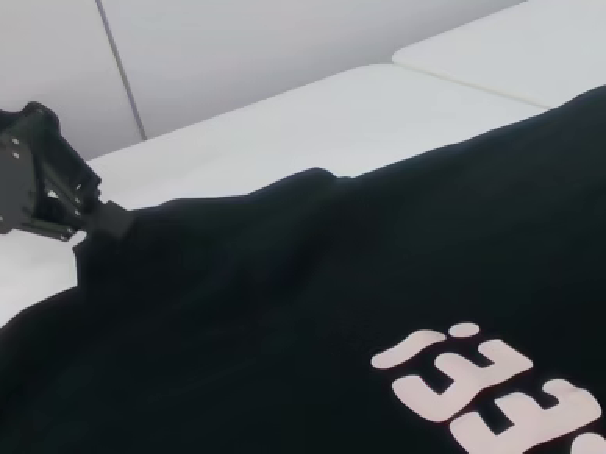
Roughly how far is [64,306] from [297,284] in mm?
124

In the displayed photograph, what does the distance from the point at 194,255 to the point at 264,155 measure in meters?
0.16

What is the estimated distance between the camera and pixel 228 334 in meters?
0.45

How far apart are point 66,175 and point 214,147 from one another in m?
0.19

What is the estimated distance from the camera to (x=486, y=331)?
16.00 inches

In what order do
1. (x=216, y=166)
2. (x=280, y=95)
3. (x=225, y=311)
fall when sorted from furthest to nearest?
1. (x=280, y=95)
2. (x=216, y=166)
3. (x=225, y=311)

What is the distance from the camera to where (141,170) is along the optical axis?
70.8cm

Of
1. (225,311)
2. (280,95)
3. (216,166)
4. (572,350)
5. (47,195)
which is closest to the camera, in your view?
(572,350)

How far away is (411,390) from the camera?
38.1 cm

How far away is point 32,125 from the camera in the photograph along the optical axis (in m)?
0.53

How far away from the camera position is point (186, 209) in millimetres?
587

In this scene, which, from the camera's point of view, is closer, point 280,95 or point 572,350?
point 572,350

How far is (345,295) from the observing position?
46.1cm

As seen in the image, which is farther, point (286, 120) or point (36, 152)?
point (286, 120)

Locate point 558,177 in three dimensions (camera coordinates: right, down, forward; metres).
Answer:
(0.145, -0.029, 0.528)

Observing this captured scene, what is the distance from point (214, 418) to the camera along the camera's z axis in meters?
0.40

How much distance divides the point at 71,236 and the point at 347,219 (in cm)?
16.2

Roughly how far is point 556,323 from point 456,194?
0.498ft

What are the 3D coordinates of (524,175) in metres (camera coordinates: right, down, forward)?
(0.128, -0.030, 0.540)

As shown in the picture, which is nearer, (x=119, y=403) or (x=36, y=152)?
(x=119, y=403)

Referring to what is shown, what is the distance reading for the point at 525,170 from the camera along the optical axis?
1.791 ft

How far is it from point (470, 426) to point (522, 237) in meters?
0.15

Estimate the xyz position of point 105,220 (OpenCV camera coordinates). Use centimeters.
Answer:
(-11.3, -0.4, 55.7)
